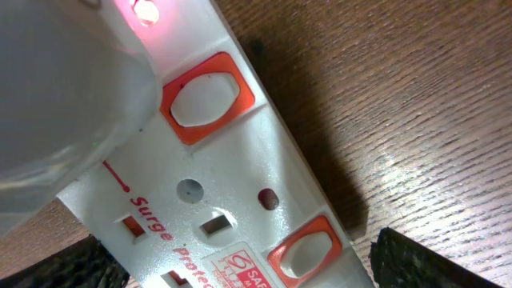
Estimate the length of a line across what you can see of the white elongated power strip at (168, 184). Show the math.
Physical span: about 6.4 cm
Endpoints: (90, 229), (280, 121)
Span in the image = sqrt((280 - 90)^2 + (229 - 121)^2) = 219 px
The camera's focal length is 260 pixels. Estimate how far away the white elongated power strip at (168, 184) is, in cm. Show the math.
Depth = focal length * physical span / span in the image = 260 * 6.4 / 219 = 7.6 cm
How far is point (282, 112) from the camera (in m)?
0.087
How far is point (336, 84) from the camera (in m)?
0.085
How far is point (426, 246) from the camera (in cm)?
10.3
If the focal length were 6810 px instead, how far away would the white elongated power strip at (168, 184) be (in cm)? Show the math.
Depth = focal length * physical span / span in the image = 6810 * 6.4 / 219 = 199.0 cm
